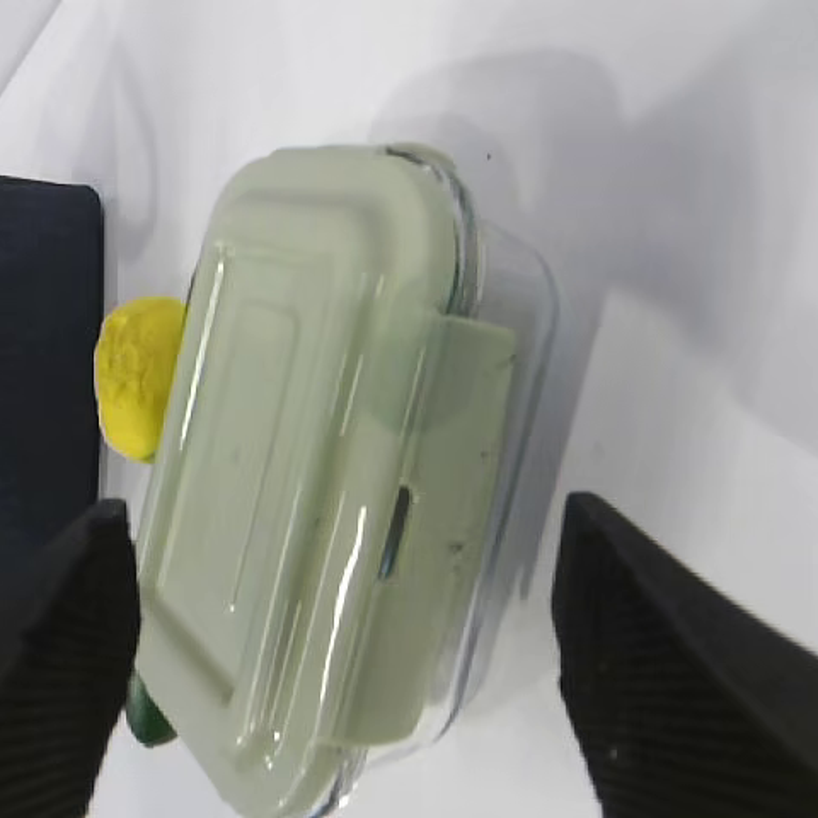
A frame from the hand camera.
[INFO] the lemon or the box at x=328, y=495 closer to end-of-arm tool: box
